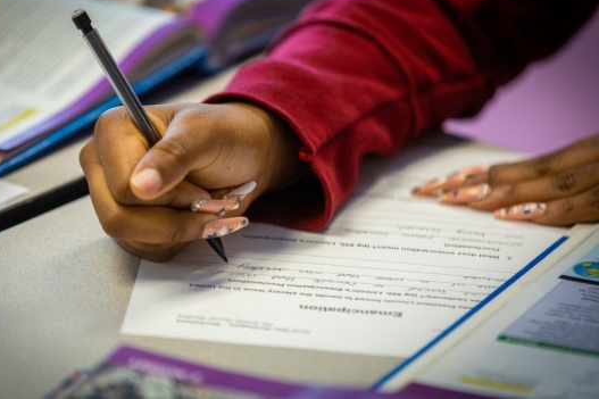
Prompt: Is the white paper at pixel column 343, row 271 less than 93cm out from the lens? Format: JSON
Response: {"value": true}

Prompt: What distance is there between the white paper at pixel column 343, row 271 and the black pen at pixel column 124, row 93, in centimetres? Format: JSON
Response: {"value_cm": 13.4}

Prompt: Compute the depth of pixel column 589, row 291 in camera coordinates. Answer in centimetres. Format: JSON
Response: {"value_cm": 51.9}

Prompt: pixel column 156, row 174 vs pixel column 3, row 208, which is further away
Format: JSON
Response: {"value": "pixel column 3, row 208"}

